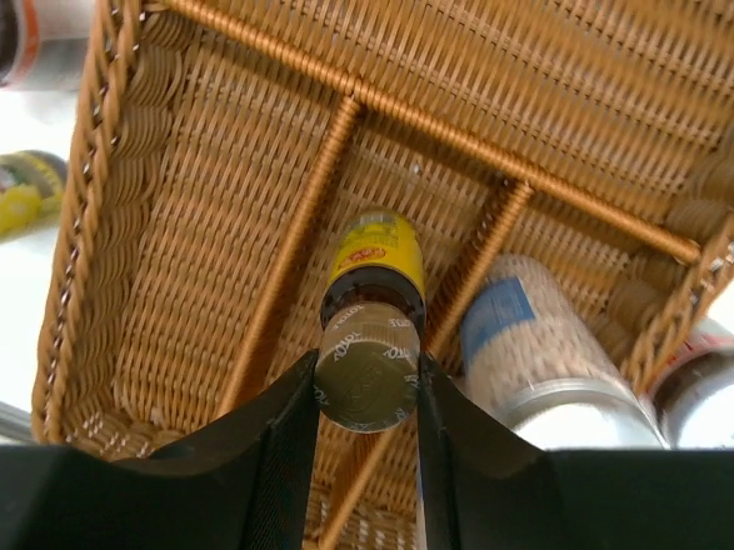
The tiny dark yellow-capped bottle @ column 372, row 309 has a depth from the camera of 6 inches.
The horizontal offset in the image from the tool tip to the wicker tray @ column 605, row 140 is 5 inches to the right.
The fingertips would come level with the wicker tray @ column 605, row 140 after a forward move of 6 inches.
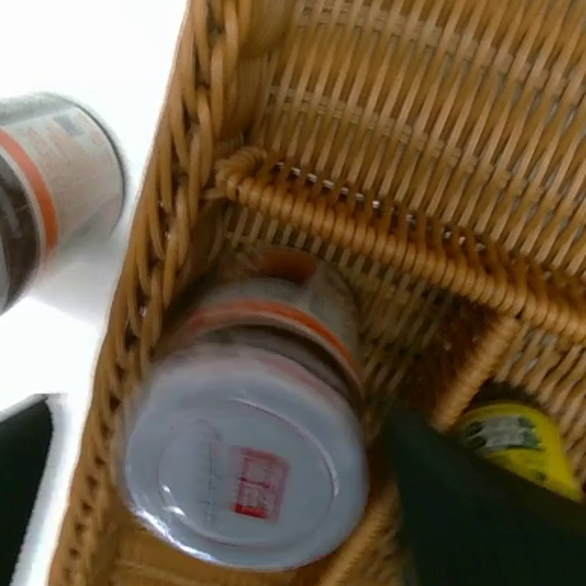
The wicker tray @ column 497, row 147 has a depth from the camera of 7 inches.
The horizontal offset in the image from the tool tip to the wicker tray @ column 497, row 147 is 3 inches to the right.
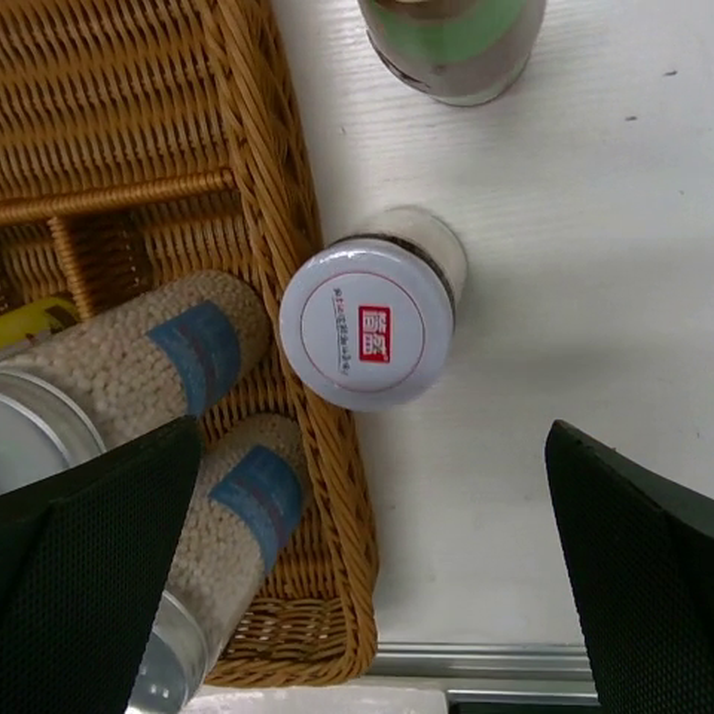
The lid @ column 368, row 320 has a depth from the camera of 8 inches.
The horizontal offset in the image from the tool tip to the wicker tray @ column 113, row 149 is 5 inches to the left.
